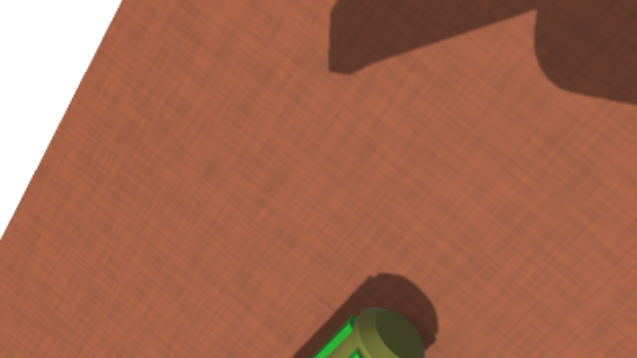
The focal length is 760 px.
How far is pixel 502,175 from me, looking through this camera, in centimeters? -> 17.2
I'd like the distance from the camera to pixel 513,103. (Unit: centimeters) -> 16.6
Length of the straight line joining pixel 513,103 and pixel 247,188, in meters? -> 0.072
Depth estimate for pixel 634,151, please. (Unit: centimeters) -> 16.0
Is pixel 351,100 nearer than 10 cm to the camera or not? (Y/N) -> N
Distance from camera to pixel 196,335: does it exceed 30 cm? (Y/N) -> N
